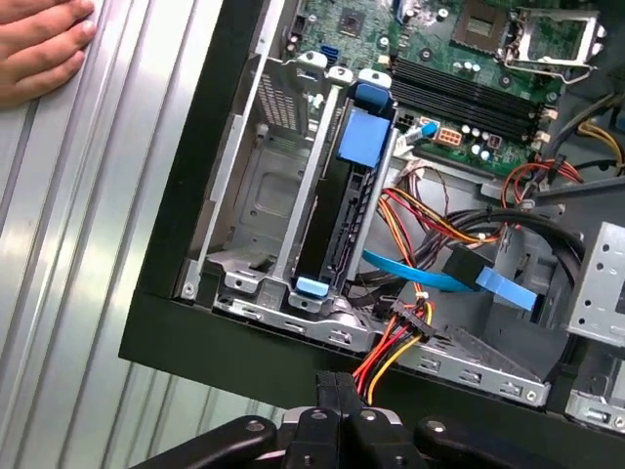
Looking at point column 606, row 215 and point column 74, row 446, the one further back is point column 74, row 446.
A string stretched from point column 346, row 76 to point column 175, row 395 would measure 13 inches.
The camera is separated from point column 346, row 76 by 8 inches.
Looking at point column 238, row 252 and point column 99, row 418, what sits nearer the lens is point column 238, row 252.
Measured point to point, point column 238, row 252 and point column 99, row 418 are 9 inches apart.
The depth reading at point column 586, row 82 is 13 inches.
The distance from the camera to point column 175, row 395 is 15 inches.
